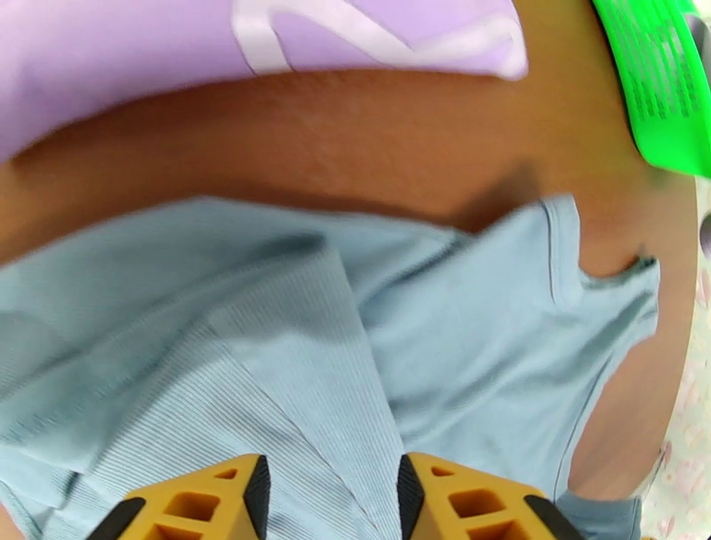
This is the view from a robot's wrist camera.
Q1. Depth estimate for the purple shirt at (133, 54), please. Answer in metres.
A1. 0.076 m

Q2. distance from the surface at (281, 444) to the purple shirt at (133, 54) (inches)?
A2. 5.6 in

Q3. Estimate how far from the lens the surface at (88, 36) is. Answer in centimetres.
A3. 6.9 cm

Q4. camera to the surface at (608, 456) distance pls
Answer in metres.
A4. 0.269 m

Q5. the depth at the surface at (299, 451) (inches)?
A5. 5.3 in

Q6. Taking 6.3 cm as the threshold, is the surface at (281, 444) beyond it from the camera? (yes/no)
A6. Yes

